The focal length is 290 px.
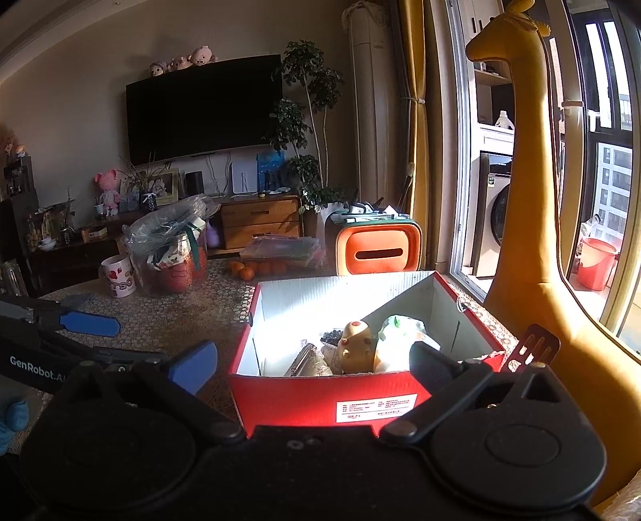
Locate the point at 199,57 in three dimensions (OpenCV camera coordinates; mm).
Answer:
(-817, -1542, 1601)

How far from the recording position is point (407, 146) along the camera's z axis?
62.31 inches

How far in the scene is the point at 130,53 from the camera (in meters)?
1.57

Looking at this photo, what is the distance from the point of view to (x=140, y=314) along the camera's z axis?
587 millimetres

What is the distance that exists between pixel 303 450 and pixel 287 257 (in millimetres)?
699

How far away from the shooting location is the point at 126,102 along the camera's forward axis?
1691mm

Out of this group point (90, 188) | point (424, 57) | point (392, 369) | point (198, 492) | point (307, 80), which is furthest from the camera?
point (90, 188)

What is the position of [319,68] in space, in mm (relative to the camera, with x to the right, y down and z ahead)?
(30, -1280, 1549)

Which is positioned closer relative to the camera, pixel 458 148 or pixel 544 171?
pixel 544 171

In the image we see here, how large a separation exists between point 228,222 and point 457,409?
1.99 m

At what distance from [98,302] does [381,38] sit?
1.99 metres

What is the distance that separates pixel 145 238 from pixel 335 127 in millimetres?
1634

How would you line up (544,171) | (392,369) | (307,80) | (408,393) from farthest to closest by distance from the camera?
(307,80) → (544,171) → (392,369) → (408,393)

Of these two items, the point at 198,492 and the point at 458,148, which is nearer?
the point at 198,492

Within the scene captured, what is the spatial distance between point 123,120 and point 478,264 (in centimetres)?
284.7

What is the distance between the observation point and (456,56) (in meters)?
1.24

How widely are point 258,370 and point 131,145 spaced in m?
2.26

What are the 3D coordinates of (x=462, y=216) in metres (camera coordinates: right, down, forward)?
(0.902, -0.348, 1.640)

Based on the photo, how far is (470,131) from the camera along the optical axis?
1.43m

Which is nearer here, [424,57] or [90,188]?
[424,57]

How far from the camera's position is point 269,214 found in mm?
1909

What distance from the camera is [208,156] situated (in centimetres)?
204.0

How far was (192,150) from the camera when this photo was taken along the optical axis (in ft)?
6.31
